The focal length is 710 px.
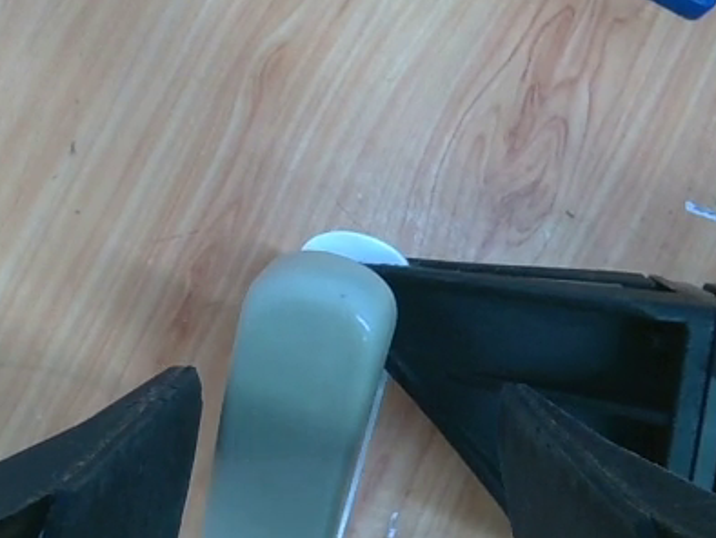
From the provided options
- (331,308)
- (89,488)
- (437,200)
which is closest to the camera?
(89,488)

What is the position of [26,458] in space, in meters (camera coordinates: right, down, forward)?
(-0.044, 0.025, 0.092)

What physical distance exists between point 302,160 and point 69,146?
0.222 ft

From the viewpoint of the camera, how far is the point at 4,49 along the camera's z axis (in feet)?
0.657

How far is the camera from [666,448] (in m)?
0.143

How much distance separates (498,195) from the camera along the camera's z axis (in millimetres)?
235

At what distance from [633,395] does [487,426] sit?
0.033 metres

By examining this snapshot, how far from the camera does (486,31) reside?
235mm

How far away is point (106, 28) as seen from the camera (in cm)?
20.7

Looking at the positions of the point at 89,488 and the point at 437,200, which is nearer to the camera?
the point at 89,488

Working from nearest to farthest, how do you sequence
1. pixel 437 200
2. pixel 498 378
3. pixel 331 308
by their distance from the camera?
pixel 331 308, pixel 498 378, pixel 437 200

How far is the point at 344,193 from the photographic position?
0.223 meters

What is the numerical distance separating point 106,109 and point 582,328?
5.71 inches

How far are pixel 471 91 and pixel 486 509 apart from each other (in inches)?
5.38

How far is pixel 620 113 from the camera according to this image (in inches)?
9.70

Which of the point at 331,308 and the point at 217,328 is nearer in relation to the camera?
the point at 331,308

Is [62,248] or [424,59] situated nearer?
[62,248]

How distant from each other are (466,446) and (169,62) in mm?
138

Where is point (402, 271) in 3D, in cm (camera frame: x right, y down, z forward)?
(1.0, 0.1, 16.7)

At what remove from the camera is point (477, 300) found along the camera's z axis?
160 millimetres

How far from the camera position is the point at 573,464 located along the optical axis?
0.314 feet

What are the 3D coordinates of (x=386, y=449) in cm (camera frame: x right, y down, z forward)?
(0.9, 5.7, 22.3)

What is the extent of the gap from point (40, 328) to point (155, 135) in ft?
0.212
